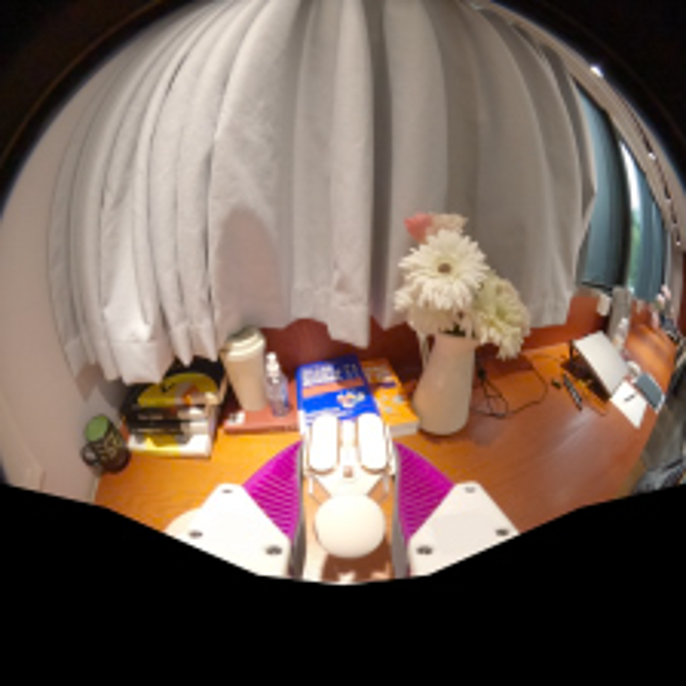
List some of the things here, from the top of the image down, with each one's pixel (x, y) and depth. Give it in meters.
- pink flower: [418, 228], 0.348 m
- white daisy flower: [442, 274], 0.319 m
- white daisy flower: [497, 313], 0.337 m
- white daisy flower: [427, 323], 0.369 m
- clear pump bottle: [277, 384], 0.474 m
- blue book: [338, 387], 0.545 m
- black and yellow book: [185, 390], 0.469 m
- white flower vase: [442, 396], 0.461 m
- orange book: [390, 399], 0.533 m
- red book: [237, 421], 0.496 m
- black and yellow book: [179, 445], 0.422 m

